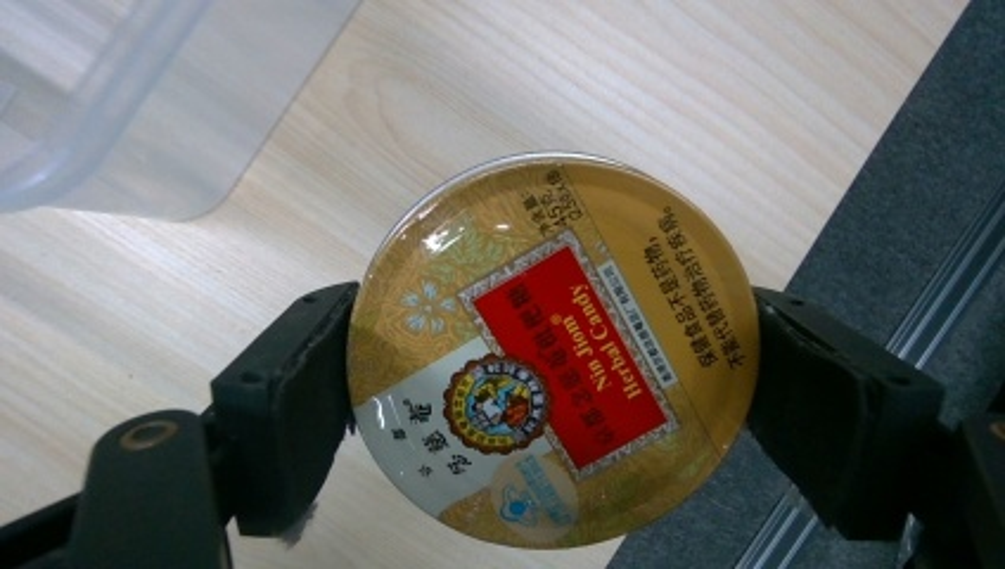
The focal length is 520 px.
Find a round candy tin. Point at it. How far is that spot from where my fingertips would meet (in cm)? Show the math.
Where the fingertips would meet: pixel (542, 314), depth ~ 11.2 cm
Round candy tin: pixel (553, 333), depth ~ 7.4 cm
Forward = object depth - fingertip depth = 7.4 - 11.2 = -3.8 cm
Right of the fingertips ~ -0.1 cm
Down from the fingertips ~ 0.0 cm
Straight-line distance = sqrt(forward**2 + right**2 + down**2) = sqrt((-3.8)**2 + (-0.1)**2 + 0.0**2) = 3.8 cm
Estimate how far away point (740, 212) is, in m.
0.248
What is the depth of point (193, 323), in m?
0.228
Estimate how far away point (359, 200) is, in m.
0.232
